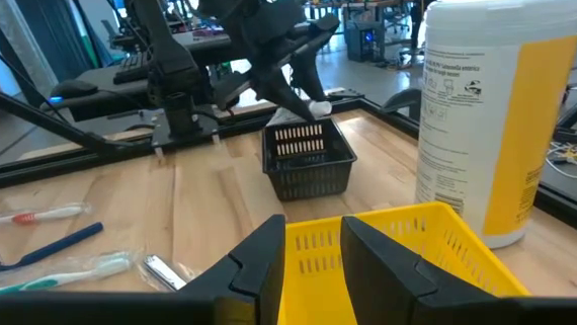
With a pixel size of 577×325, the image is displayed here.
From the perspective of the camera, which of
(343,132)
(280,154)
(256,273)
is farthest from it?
(343,132)

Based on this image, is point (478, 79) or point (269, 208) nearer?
point (478, 79)

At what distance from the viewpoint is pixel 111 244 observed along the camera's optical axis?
385mm

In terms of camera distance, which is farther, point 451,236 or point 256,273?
point 451,236

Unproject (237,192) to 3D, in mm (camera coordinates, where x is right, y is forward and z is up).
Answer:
(-71, 457, -42)

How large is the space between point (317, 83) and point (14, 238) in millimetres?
439

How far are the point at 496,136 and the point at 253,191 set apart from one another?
29.6 centimetres

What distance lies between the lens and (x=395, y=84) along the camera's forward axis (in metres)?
3.333

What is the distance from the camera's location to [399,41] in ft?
14.860

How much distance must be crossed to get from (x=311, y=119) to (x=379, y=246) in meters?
0.337

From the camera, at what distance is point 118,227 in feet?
1.362

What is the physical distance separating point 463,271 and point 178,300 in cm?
27.7

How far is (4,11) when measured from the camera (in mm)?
3781

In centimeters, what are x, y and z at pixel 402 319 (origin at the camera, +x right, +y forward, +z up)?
(2.2, 6.2, -3.0)

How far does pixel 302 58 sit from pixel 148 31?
30.2 cm

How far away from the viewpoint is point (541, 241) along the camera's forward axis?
30.8 centimetres

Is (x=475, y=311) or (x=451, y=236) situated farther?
(x=451, y=236)

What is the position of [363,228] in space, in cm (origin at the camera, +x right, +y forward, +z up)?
(2.2, 9.4, -1.9)

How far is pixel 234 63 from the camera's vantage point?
1013 millimetres

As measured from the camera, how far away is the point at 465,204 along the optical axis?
291mm

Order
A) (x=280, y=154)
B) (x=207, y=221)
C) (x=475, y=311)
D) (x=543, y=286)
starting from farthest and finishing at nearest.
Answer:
(x=280, y=154) → (x=207, y=221) → (x=543, y=286) → (x=475, y=311)

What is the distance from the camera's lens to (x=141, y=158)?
0.606 metres

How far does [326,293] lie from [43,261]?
32.7cm
